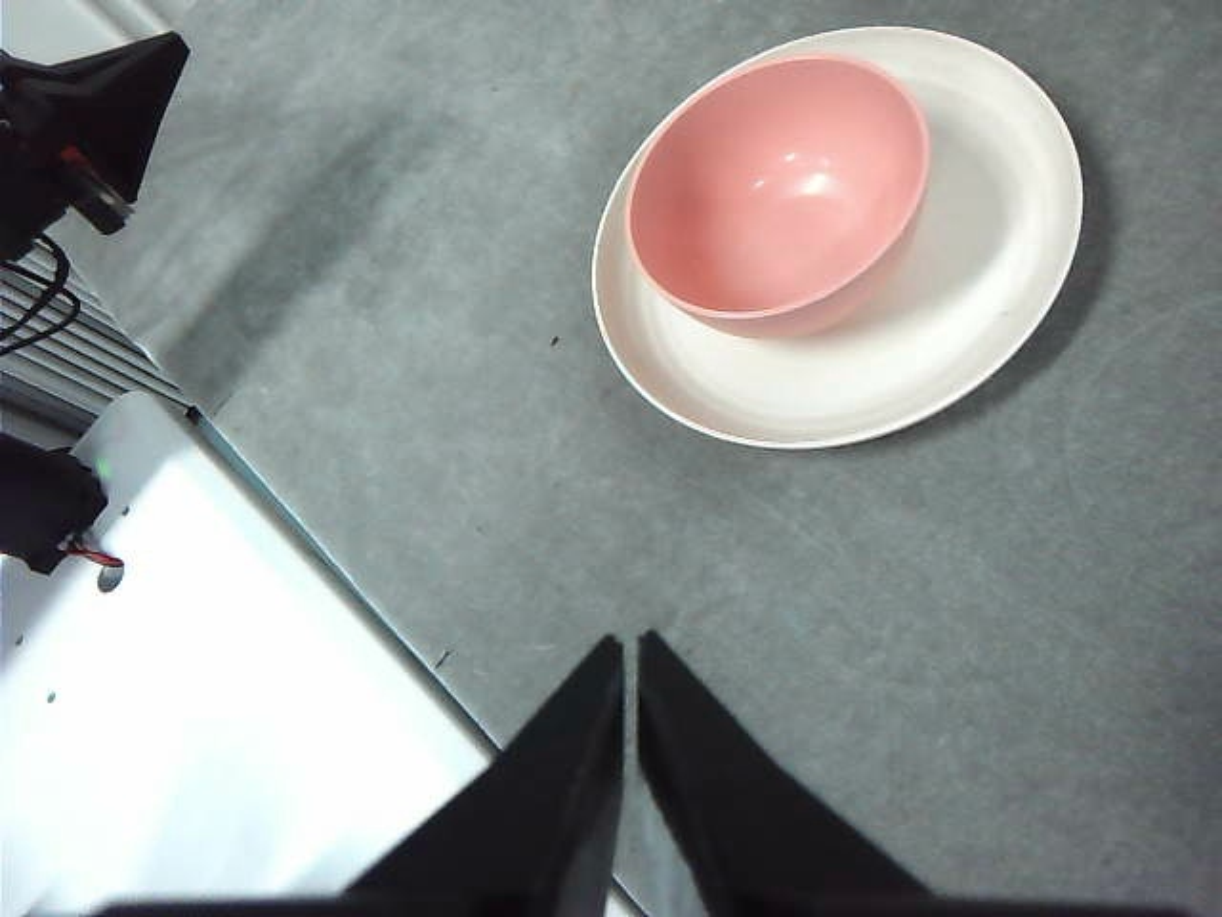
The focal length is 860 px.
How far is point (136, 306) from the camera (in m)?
0.56
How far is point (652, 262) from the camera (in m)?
0.35
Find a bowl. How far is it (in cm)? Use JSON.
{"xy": [774, 191], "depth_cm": 38.8}
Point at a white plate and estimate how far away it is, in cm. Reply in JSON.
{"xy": [982, 272], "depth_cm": 34.9}
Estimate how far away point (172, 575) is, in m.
0.46
